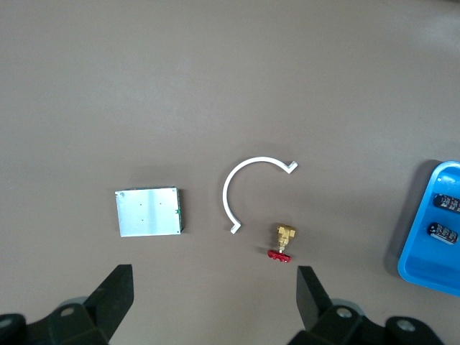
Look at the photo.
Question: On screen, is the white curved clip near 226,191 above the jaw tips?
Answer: Yes.

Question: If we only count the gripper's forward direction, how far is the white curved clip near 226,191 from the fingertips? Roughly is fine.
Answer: Something like 44 cm.

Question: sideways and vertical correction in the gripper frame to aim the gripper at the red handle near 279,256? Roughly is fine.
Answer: It's 11 cm to the right and 14 cm down.

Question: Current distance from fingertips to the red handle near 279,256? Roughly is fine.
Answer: Close to 44 cm.

